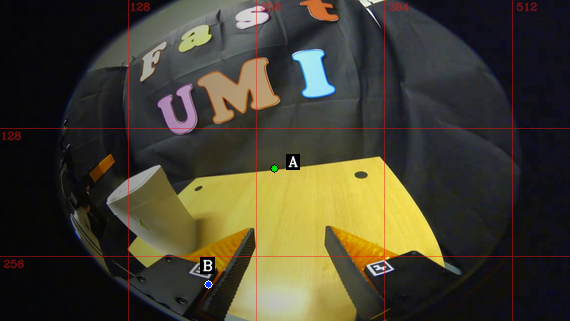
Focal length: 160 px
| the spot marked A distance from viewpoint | 0.899 meters |
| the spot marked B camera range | 0.050 meters |
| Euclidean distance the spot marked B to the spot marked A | 0.850 meters |
